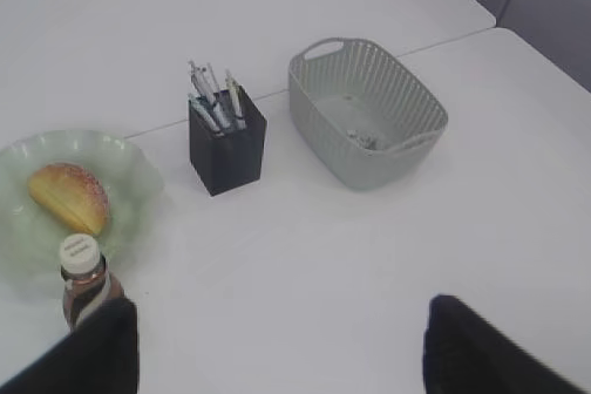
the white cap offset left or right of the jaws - 6.5 inches left
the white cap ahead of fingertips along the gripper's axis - 12.9 inches
